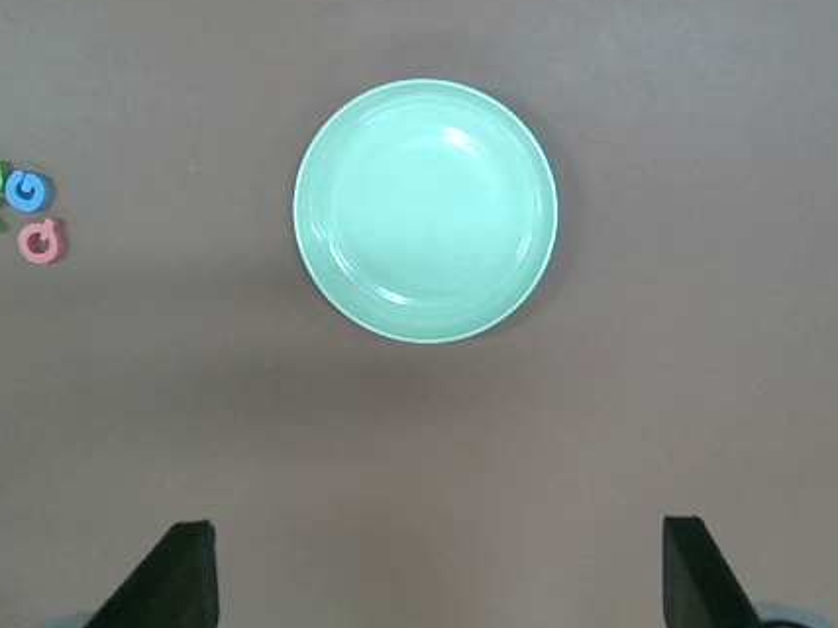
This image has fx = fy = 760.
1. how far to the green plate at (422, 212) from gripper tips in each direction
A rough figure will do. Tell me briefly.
Approximately 1 inch left, 2 inches up and 17 inches forward.
